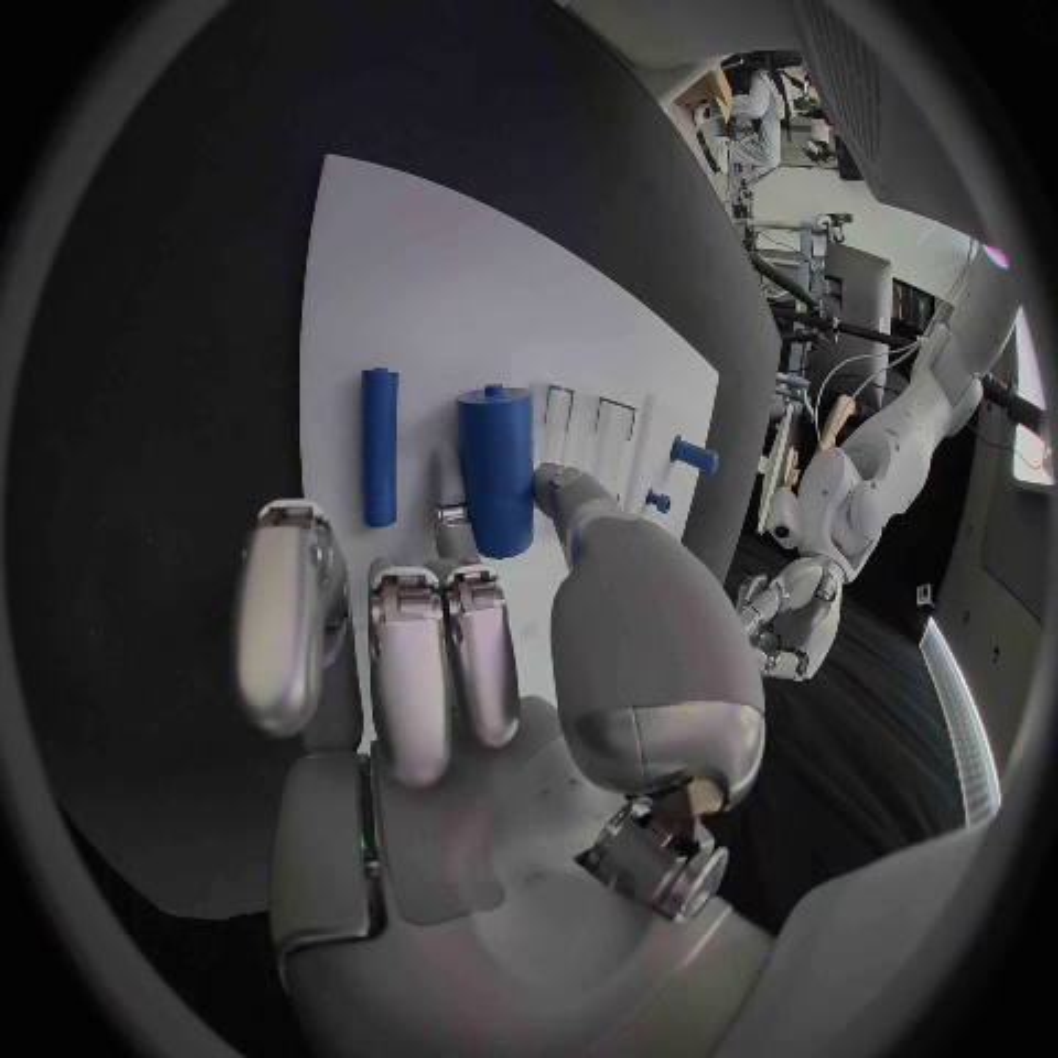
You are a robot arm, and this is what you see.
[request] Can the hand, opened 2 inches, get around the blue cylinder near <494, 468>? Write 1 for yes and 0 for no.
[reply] 1
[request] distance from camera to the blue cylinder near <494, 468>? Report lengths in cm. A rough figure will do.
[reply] 12 centimeters.
